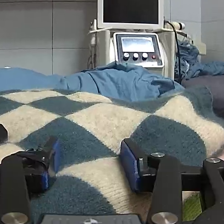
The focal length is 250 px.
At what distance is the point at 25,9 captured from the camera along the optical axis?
4.372 ft

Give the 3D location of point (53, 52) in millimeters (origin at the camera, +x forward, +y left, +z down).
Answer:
(1450, 345, -352)

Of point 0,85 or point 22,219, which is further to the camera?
point 0,85

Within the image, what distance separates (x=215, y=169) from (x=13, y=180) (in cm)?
7.0

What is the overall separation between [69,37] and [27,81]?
2.923ft

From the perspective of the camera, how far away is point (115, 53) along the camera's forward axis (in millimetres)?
1136

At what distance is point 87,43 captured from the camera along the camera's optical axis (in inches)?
59.13

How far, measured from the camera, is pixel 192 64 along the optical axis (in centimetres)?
174.1

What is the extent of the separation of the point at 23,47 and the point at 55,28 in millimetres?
217

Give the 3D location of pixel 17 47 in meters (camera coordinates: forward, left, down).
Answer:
(1.374, 0.545, -0.366)

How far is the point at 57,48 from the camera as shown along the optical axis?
1.453 meters

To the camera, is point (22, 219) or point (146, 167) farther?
point (146, 167)

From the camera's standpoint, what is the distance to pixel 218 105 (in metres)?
1.205

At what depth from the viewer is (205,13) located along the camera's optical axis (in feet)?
7.666

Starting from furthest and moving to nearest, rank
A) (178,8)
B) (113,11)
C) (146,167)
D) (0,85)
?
1. (178,8)
2. (113,11)
3. (0,85)
4. (146,167)

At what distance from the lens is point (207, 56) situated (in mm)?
2365

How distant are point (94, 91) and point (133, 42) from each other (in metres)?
0.544

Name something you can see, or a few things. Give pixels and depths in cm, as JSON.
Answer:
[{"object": "dark screen", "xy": [130, 3], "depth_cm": 123.7}]
